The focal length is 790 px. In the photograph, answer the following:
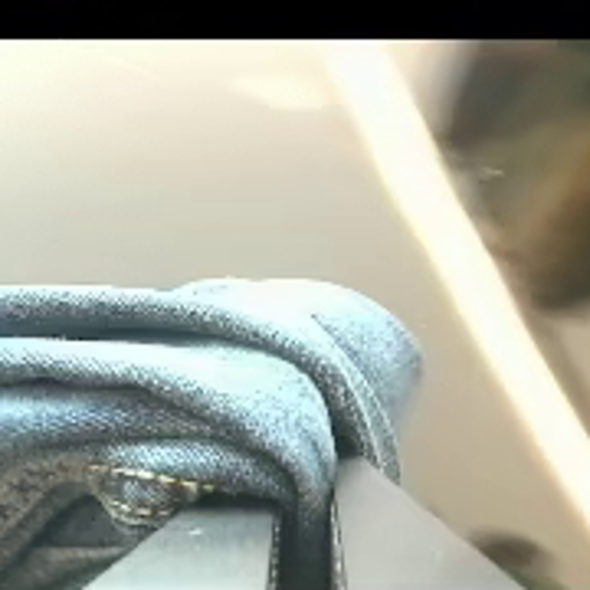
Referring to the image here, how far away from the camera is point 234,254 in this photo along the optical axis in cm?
64.0

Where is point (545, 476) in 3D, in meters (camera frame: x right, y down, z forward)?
(0.200, 0.145, 0.621)

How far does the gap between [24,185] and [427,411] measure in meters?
0.36

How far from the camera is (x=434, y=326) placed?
663 millimetres

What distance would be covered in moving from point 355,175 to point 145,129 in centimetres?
19.1

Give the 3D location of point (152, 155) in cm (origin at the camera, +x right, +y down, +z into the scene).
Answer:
(-11.9, -11.7, 66.6)

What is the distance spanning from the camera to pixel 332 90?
0.77m

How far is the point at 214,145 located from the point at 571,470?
15.94 inches

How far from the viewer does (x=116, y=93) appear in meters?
0.69

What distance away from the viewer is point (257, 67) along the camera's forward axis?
75.6 centimetres

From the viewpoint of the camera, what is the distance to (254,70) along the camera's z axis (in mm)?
752

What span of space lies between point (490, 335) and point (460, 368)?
0.05 meters

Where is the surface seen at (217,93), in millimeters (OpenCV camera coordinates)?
(-70, -183, 723)

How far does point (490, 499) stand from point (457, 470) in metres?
0.03

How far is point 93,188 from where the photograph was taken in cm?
63.1

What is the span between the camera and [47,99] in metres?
0.66

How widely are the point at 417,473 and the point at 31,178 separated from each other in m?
0.38

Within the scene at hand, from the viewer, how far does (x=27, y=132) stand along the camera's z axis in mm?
640
